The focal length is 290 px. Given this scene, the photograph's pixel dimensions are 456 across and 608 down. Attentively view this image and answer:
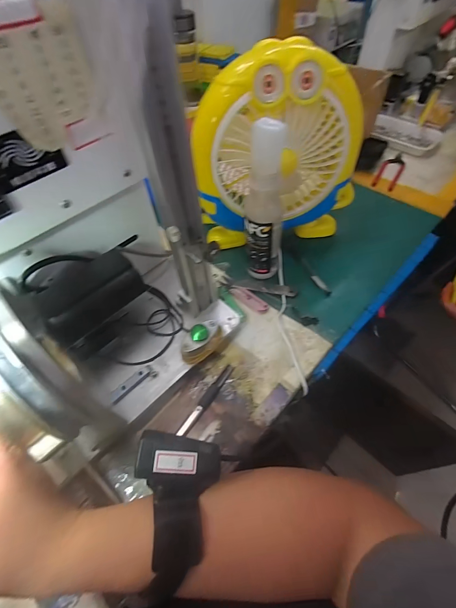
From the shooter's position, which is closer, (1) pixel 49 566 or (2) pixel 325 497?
(1) pixel 49 566

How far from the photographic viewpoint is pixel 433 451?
0.675m

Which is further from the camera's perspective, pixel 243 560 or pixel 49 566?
pixel 243 560

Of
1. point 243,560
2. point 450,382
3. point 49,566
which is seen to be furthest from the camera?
point 450,382

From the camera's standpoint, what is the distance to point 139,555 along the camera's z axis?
217 mm

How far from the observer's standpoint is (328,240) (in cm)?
51.4

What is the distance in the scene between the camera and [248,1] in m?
0.905

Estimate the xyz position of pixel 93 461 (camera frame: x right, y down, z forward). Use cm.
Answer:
(-14.5, 16.9, 32.4)

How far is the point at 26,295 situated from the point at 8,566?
9.13 inches

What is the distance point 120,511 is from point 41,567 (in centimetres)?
5.3

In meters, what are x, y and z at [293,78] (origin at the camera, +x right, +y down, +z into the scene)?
(0.075, -0.260, 0.323)

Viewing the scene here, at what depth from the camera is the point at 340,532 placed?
9.46 inches

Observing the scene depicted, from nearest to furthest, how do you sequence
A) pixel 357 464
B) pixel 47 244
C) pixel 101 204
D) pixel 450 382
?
1. pixel 47 244
2. pixel 101 204
3. pixel 357 464
4. pixel 450 382

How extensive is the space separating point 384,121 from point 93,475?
3.012 feet

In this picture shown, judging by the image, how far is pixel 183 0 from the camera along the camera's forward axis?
83.1 centimetres

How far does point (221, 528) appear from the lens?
236 mm

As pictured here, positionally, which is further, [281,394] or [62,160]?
[281,394]

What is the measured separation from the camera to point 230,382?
0.381 m

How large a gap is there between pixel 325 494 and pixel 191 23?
1.008 metres

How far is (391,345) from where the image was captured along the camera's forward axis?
114.2 centimetres

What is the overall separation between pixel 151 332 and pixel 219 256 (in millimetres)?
194

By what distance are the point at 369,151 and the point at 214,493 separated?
0.772 metres

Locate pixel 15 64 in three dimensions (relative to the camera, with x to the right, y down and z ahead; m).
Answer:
(-0.147, -0.166, 0.196)
